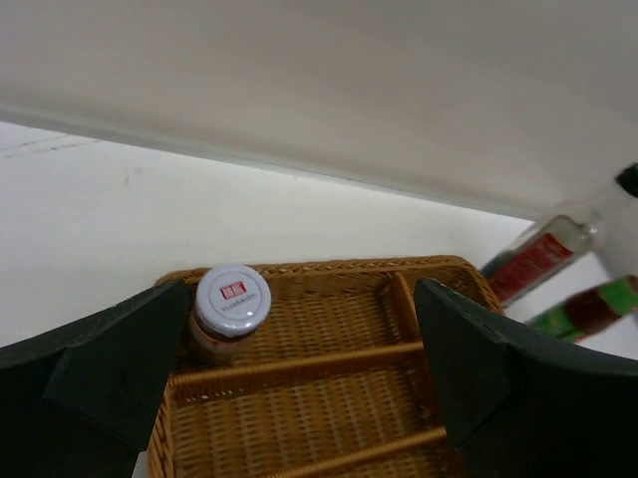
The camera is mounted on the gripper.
Q: Estimate how far from the lens the surface at (x=528, y=357) is.
A: 0.072 m
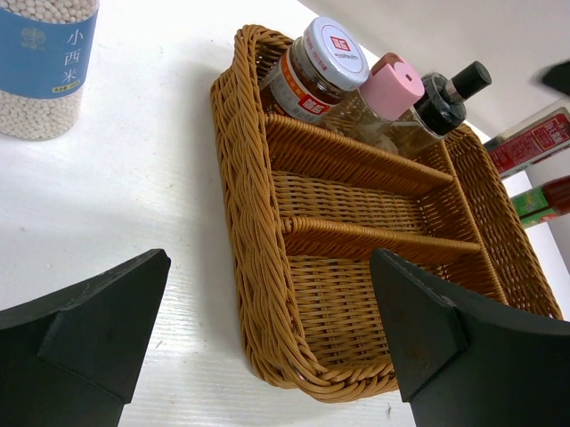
Q: Estimate how far from the lens the surface at (x=502, y=90) is.
A: 0.665 m
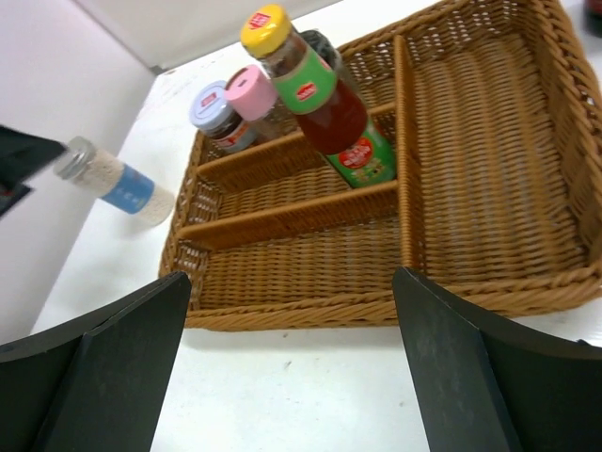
Q: Estimate how far from the lens the surface at (x=225, y=297) is.
A: 0.406 m
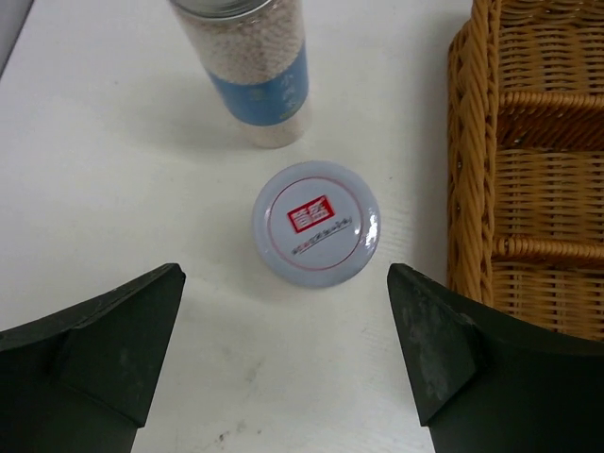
Q: Estimate how far from the lens the surface at (x=41, y=272) is.
A: 0.281 m
